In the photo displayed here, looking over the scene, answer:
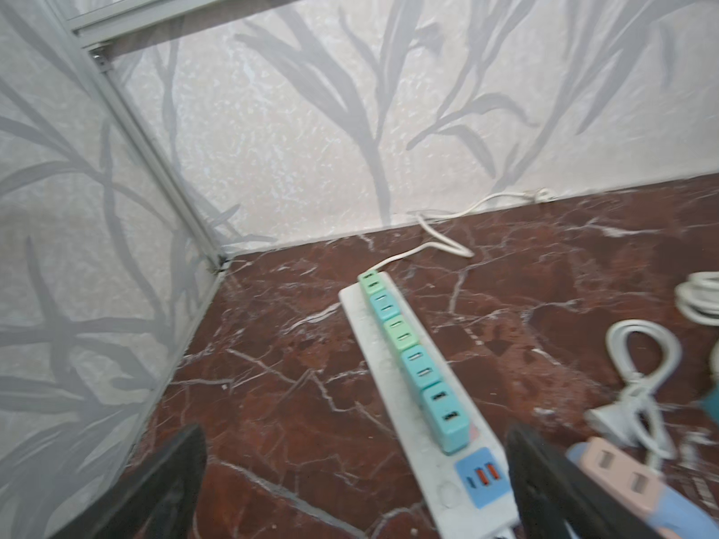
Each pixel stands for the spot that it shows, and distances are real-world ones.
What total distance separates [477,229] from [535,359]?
0.809 feet

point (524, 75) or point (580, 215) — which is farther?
point (580, 215)

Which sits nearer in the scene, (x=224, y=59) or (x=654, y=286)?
(x=654, y=286)

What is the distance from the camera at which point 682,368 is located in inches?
12.16

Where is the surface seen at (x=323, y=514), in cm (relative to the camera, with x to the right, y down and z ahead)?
(-3.5, 21.8, 28.9)

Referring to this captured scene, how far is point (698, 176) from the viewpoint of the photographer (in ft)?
1.642

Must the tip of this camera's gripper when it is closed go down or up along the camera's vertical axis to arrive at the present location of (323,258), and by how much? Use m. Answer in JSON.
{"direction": "up", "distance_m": 0.069}

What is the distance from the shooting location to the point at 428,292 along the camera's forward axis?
456mm

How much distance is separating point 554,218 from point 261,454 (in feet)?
1.774

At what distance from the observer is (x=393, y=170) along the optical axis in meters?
0.562

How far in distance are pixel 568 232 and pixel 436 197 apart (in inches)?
8.85

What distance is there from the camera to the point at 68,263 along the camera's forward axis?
1.349ft

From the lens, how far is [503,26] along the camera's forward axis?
42.8 cm

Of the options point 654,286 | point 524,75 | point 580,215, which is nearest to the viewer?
point 654,286

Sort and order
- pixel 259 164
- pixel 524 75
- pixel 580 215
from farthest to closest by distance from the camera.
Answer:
1. pixel 259 164
2. pixel 580 215
3. pixel 524 75

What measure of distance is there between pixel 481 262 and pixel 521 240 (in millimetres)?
78

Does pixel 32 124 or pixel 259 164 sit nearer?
pixel 32 124

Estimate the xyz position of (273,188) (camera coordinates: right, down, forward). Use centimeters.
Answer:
(-17.0, -15.0, 59.5)

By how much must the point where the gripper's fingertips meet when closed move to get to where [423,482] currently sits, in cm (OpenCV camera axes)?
(5.8, 12.2, 16.9)

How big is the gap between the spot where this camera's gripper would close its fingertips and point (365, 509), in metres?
0.248

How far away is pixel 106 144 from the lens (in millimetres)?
482

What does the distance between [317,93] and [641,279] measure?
20.53 inches

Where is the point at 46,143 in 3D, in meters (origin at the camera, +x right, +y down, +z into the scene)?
(-0.424, -0.160, 0.403)

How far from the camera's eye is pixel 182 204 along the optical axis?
1.946ft

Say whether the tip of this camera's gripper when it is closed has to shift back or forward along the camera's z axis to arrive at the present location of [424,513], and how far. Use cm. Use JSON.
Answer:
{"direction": "forward", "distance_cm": 17.8}

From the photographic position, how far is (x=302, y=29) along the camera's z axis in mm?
439

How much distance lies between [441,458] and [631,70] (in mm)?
575
